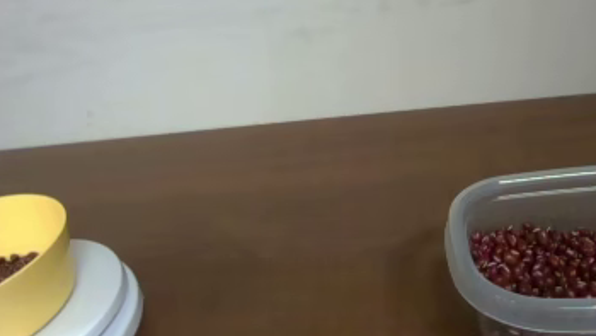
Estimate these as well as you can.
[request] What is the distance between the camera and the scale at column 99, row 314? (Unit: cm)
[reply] It's 33.6 centimeters away.
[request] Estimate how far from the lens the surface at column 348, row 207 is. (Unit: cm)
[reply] Its depth is about 46.2 centimeters.
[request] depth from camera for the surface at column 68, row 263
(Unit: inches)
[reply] Estimated at 13.5 inches.
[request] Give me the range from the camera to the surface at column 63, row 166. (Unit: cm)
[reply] Looks like 63.4 centimeters.
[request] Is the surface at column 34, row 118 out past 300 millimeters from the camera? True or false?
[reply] True
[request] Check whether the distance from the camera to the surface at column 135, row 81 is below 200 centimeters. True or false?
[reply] True
